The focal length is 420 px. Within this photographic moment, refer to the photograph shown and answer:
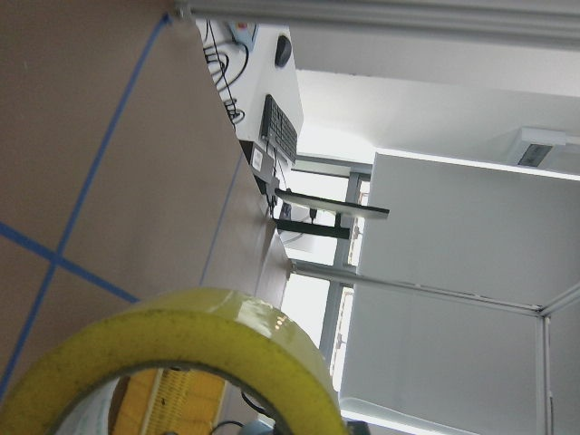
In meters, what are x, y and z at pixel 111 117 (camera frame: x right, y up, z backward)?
(-0.234, 0.134, -0.552)

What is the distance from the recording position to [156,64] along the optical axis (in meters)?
0.626

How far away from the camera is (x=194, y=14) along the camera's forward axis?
0.718 meters

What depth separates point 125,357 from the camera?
161 mm

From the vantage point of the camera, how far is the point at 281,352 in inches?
6.47

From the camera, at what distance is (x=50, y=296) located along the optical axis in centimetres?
49.1

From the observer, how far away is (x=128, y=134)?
1.943 feet

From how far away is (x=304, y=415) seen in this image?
162 mm

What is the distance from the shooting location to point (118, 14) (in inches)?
21.03

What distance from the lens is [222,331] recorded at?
165 millimetres
